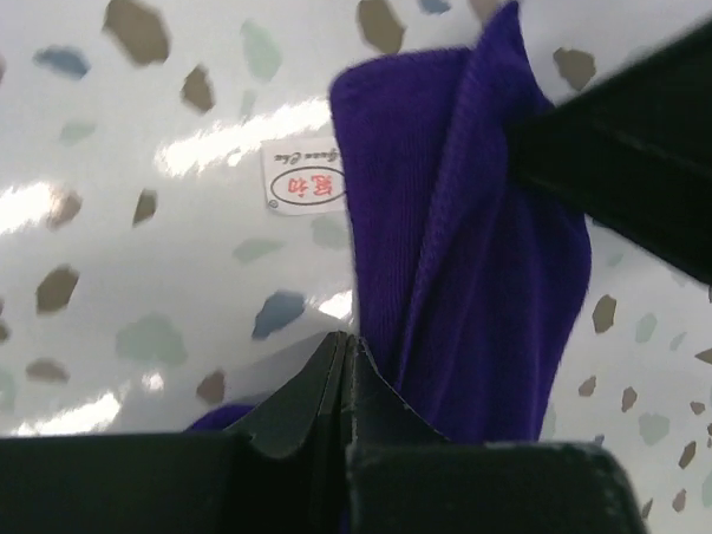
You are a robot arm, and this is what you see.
**Question:** Give me the range from the camera to the spot at x=652, y=241.
a. 5.3 cm
b. 11.7 cm
**Answer:** b

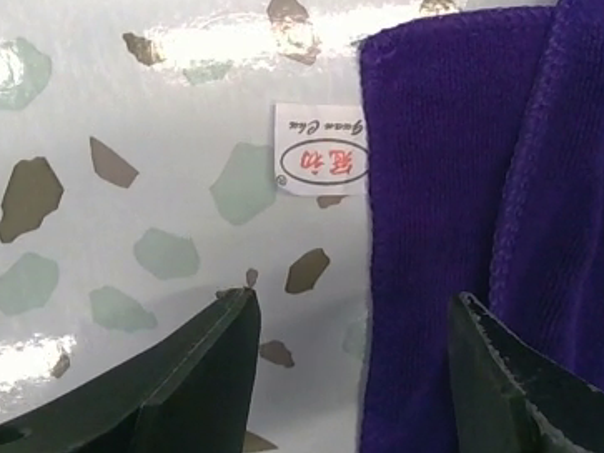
**Question:** Give me the range from the camera to the spot at x=185, y=250.
a. 11.4 cm
b. 7.8 cm
c. 16.5 cm
**Answer:** c

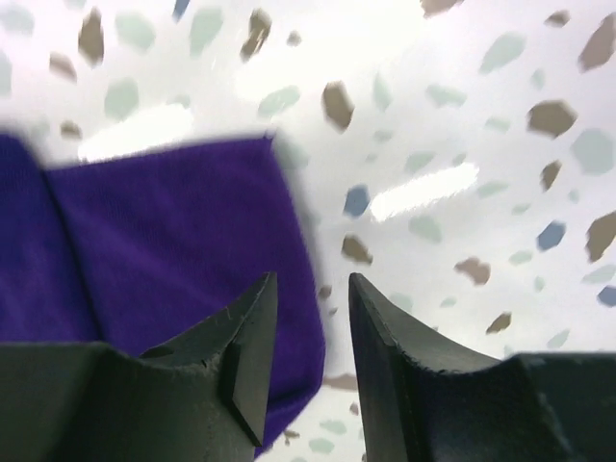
**Question:** Give me the range from the camera to the spot at x=93, y=140.
a. 26.5 cm
b. 18.2 cm
c. 12.5 cm
d. 38.5 cm
**Answer:** b

